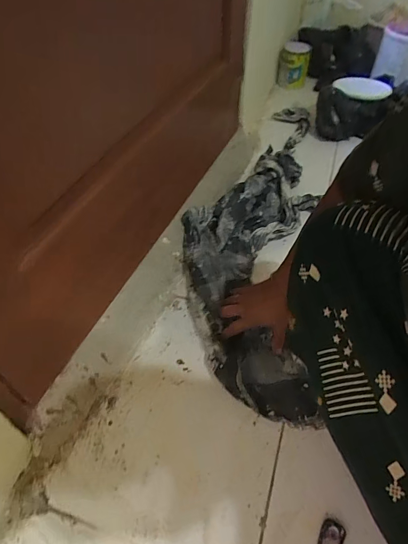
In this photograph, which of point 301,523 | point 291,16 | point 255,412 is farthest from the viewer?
point 291,16

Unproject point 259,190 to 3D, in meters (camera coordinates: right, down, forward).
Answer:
(0.127, -0.186, 0.842)

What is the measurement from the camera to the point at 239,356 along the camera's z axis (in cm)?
62.5

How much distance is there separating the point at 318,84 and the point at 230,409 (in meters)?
1.23

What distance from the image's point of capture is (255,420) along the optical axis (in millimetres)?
570

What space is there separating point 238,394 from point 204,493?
0.15 meters

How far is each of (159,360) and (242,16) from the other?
779mm

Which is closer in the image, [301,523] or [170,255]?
[301,523]

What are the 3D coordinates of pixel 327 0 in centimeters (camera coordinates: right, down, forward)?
(44.1, -96.3, 131.9)

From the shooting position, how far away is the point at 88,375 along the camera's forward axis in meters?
0.58

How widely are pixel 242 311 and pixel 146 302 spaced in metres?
0.19

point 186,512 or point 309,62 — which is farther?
point 309,62

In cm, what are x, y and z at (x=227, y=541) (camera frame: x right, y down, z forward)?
(3.0, 34.9, 46.5)

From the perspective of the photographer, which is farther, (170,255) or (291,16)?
(291,16)

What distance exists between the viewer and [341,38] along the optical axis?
131.2 cm

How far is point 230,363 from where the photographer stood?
621mm

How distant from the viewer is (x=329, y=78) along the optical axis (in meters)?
1.33

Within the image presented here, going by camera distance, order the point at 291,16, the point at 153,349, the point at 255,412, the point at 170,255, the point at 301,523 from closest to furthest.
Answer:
the point at 301,523 → the point at 255,412 → the point at 153,349 → the point at 170,255 → the point at 291,16

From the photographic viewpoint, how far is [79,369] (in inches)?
22.95

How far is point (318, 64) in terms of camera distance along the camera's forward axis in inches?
51.17

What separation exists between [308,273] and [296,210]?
541mm

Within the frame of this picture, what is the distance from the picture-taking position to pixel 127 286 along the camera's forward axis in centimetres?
69.8

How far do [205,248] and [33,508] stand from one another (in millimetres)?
519
